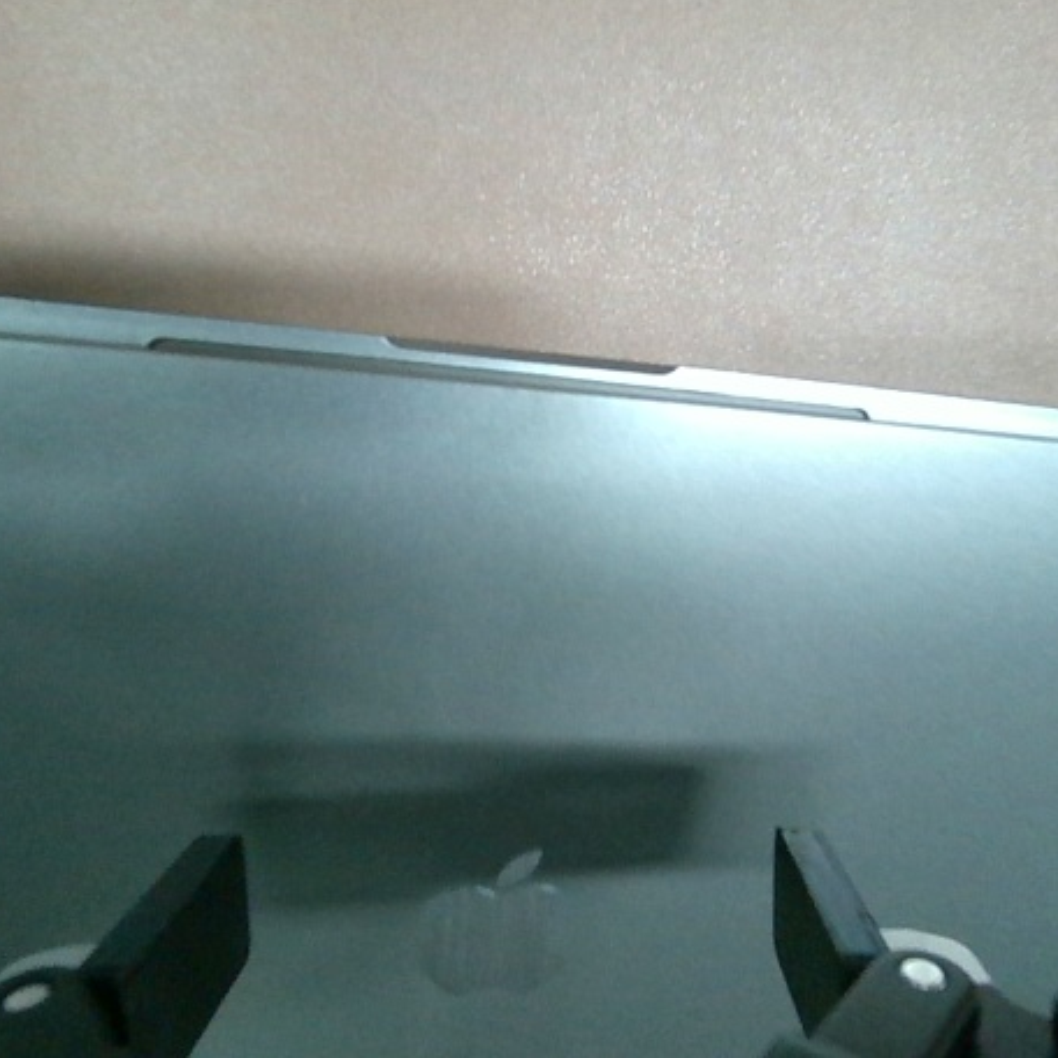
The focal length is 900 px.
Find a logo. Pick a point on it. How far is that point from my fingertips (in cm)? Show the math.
Where the fingertips would meet: pixel (514, 850), depth: about 16.4 cm
Logo: pixel (499, 931), depth: about 18.5 cm
Ahead = object depth - fingertip depth = 18.5 - 16.4 = 2.1 cm
Right of the fingertips: about -0.4 cm
Down from the fingertips: about 2.5 cm
Total distance = sqrt(ahead^2 + right^2 + down^2) = sqrt(2.1^2 + (-0.4)^2 + 2.5^2) = 3.3 cm
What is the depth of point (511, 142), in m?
0.163
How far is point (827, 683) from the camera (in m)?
0.179
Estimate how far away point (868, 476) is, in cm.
16.9
